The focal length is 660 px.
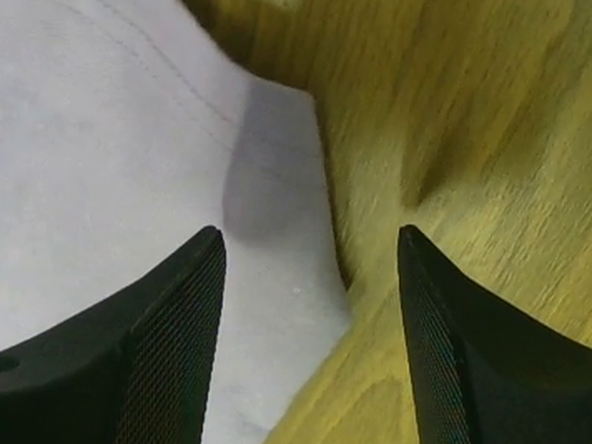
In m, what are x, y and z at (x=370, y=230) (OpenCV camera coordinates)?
(0.018, 0.002, 0.161)

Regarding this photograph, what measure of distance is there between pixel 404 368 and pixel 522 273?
0.154 feet

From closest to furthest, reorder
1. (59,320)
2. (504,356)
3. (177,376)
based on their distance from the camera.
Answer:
(504,356) < (177,376) < (59,320)

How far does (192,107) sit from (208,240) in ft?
0.108

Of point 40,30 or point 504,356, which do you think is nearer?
point 504,356

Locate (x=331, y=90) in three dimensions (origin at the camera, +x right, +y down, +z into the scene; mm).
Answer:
(8, -29, 141)

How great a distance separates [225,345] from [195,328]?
0.075m

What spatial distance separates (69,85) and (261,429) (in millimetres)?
123

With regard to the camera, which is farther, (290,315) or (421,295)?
(290,315)

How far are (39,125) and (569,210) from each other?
0.129 metres

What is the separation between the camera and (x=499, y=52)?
12.8cm

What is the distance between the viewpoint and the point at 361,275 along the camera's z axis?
0.170m

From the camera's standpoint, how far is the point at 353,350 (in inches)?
7.35

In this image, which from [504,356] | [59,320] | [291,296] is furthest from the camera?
[59,320]

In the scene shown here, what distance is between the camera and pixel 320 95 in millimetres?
143

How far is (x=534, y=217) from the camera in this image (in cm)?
14.9

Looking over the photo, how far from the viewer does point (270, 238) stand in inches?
6.60

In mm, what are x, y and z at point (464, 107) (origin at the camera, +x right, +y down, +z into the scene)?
(36, -24, 136)

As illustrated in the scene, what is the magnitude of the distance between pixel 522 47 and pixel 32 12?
10.8 centimetres

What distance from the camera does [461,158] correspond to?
0.144m

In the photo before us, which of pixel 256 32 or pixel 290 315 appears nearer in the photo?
pixel 256 32

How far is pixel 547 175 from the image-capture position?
14.1 centimetres

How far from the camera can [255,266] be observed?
0.174m
